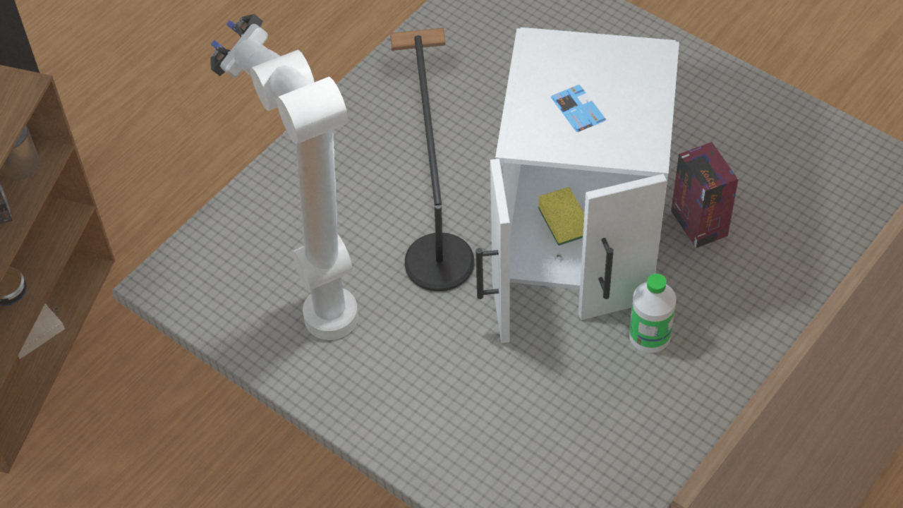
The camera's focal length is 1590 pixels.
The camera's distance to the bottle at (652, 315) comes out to 253 centimetres.
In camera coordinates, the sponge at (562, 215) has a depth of 273 centimetres.
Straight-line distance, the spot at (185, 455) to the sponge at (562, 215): 119 centimetres.
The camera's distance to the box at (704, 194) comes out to 262 centimetres.
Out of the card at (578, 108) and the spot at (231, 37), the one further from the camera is the spot at (231, 37).
